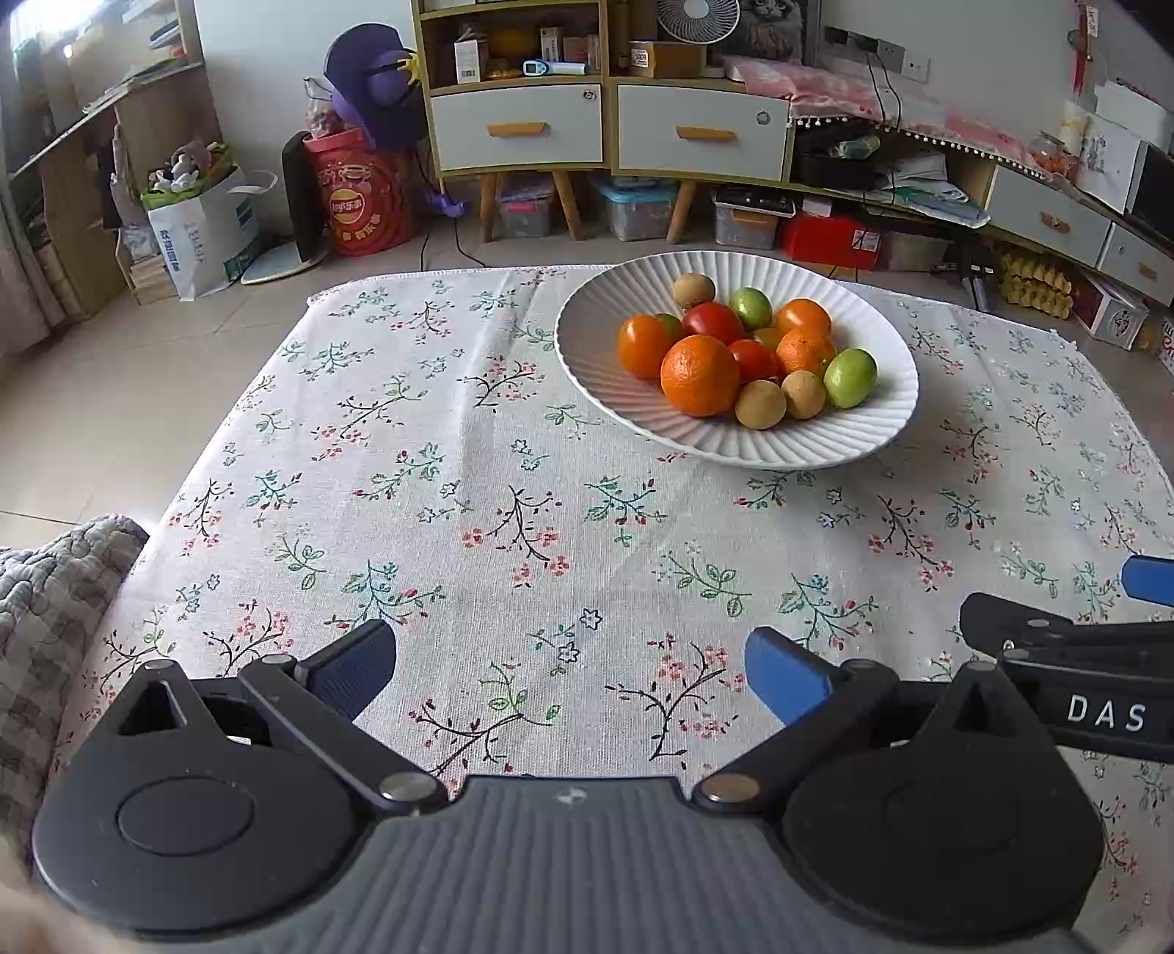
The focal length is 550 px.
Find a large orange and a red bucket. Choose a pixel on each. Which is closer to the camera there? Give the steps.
Large orange: at (698, 372), depth ≈ 24.8 cm
Red bucket: at (365, 187), depth ≈ 107.3 cm
Depths: 24.8 < 107.3
Closer to the camera: large orange
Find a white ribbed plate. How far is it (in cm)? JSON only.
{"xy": [637, 286], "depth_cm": 33.4}
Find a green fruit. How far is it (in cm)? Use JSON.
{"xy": [850, 379], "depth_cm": 24.8}
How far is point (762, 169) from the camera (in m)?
0.95
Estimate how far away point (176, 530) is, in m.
0.27
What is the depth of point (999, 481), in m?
0.26
